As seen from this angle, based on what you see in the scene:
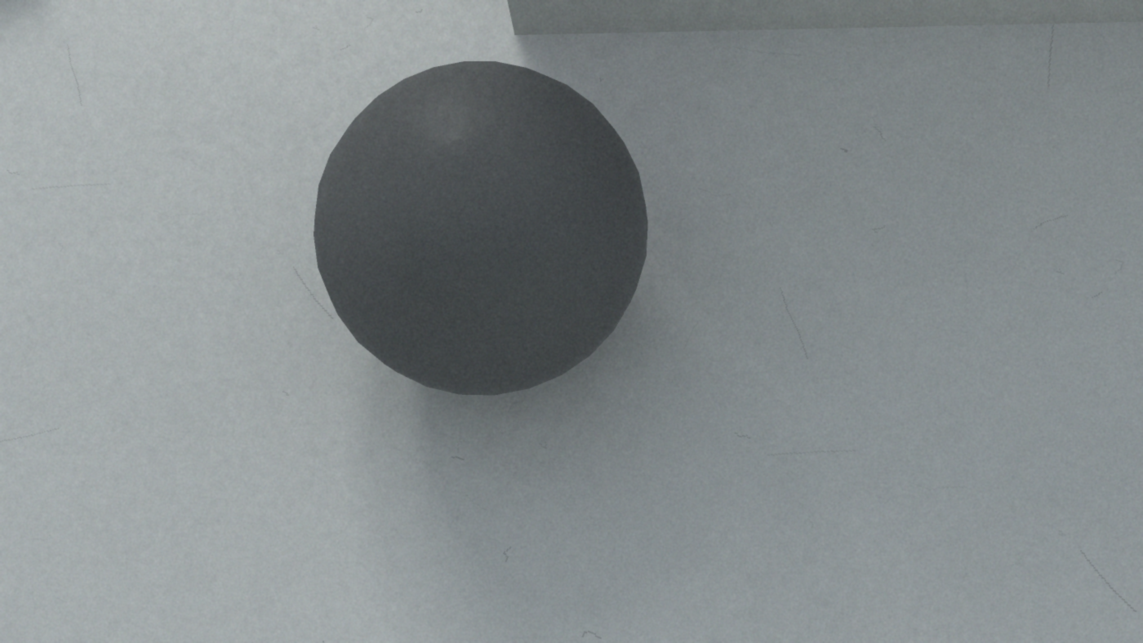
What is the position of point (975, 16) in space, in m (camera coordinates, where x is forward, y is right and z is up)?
(0.391, 0.076, 0.058)

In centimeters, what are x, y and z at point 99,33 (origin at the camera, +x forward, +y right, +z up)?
(41.1, -9.4, 5.7)

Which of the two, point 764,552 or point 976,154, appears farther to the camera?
point 976,154

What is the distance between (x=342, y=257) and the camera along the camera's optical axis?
335 mm

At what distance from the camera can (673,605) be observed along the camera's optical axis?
352mm

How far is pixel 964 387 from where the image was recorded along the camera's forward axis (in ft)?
1.191

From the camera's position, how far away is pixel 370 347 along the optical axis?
1.132 feet

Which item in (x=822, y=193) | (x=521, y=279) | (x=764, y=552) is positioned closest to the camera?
(x=521, y=279)

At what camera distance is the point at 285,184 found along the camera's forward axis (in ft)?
1.288

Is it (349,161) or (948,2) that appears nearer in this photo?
(349,161)

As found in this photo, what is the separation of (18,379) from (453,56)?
102mm

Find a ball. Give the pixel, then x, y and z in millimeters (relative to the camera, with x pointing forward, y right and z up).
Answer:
[480, 228], at (324, -14, 15)

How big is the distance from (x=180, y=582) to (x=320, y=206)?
0.238 ft

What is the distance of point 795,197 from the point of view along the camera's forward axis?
0.382 meters

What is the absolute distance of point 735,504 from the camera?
1.175 ft

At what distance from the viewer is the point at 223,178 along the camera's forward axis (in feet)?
1.294

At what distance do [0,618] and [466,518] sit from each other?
83 millimetres

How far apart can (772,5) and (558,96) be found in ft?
0.224
